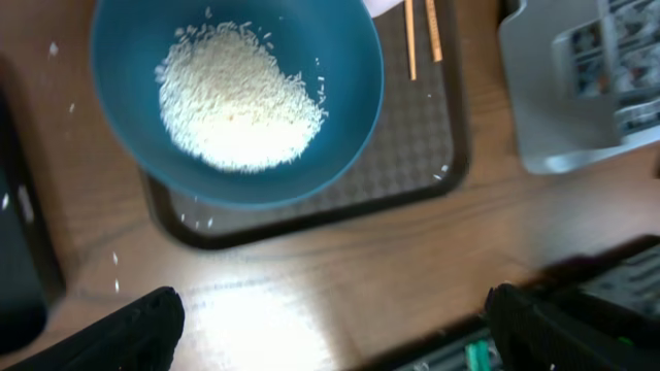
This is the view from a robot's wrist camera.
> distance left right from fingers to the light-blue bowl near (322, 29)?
left: 0.008 metres
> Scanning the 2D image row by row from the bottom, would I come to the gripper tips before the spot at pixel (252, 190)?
yes
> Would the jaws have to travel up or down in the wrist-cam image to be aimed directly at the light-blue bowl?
up
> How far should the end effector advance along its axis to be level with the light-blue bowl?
0.244 metres
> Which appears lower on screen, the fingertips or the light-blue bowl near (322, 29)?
the fingertips
